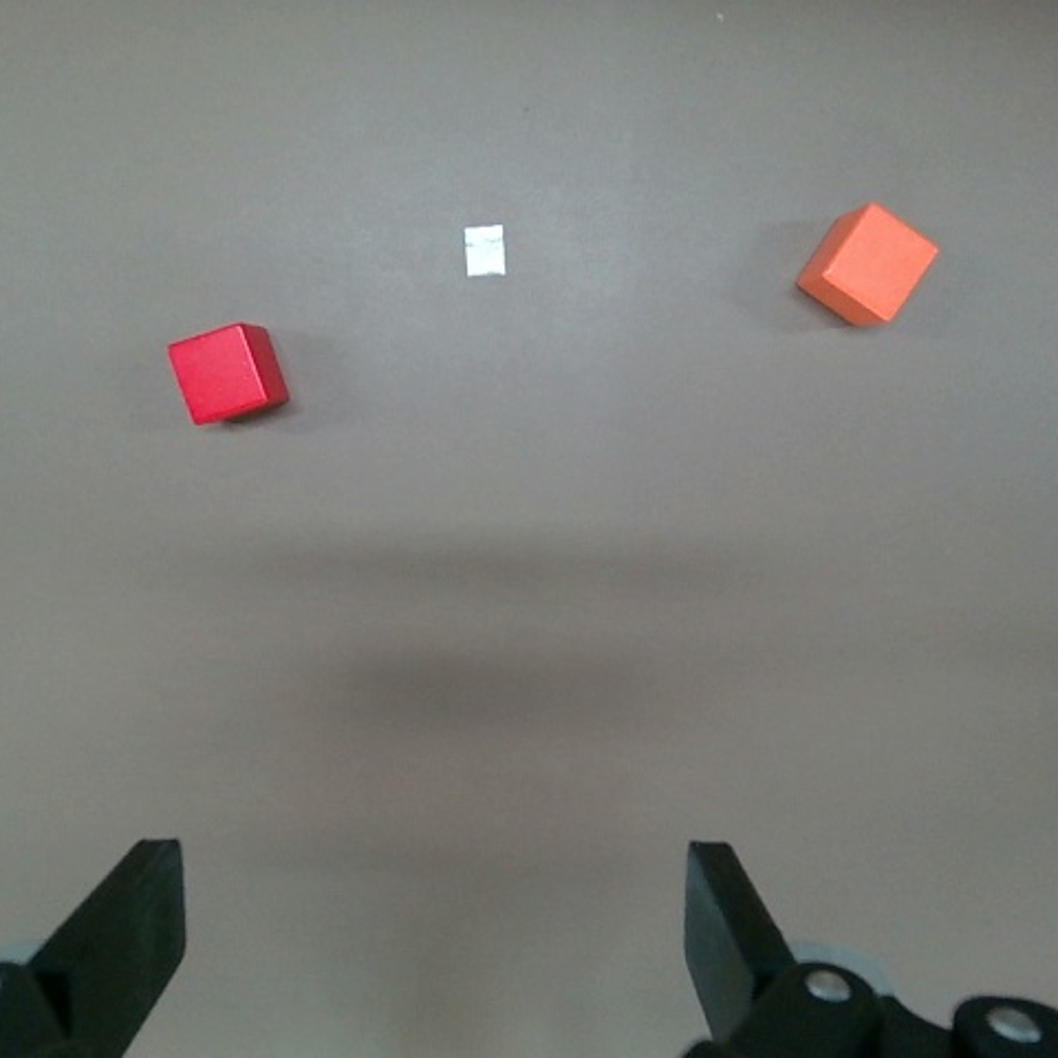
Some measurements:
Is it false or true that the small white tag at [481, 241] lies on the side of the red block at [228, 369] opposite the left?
true
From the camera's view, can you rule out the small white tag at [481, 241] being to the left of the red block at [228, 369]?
yes
